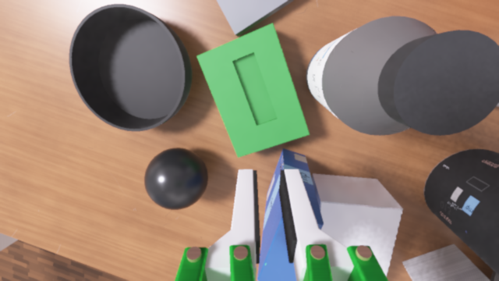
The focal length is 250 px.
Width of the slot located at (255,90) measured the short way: 18 mm
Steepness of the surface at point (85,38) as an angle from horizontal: 86 degrees
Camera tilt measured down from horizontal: 72 degrees
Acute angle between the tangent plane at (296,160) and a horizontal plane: 90 degrees
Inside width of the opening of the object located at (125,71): 97 mm
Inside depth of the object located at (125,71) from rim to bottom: 27 mm
